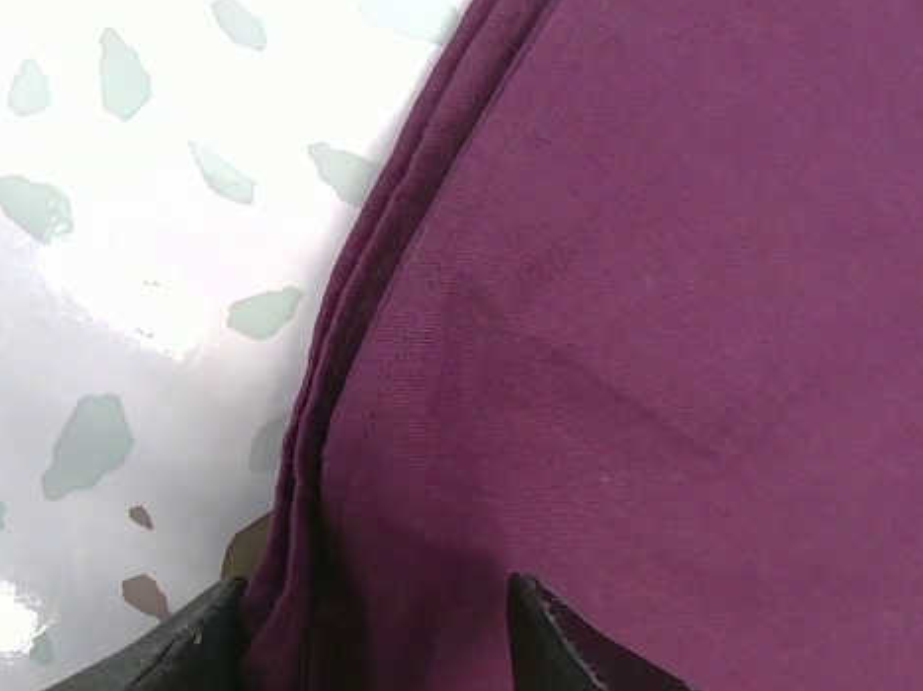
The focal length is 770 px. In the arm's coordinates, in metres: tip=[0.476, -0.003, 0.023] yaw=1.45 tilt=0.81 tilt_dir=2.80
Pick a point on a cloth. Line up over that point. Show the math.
Cloth: pixel (678, 340)
Where the gripper would land: (379, 587)
Offset right in the image ≈ 0.065 m
Offset up in the image ≈ 0.049 m
Image right, in the arm's axes = (cos(yaw), sin(yaw)) = (cos(1.45), sin(1.45)) = (0.121, 0.993)
Image up, in the arm's axes = (-sin(yaw), cos(yaw)) = (-0.993, 0.121)
Move = offset right × image right + offset up × image up = 0.065 × (0.121, 0.993) + 0.049 × (-0.993, 0.121) = (-0.041, 0.070) m
New position = tip + move = (0.476, -0.003) + (-0.041, 0.070) = (0.435, 0.067) m
Distance to move = √((-0.041)² + 0.070²) = 0.081 m
Lined up to begin with (within 0.02 m)? 0.081 ≥ 0.02, so no
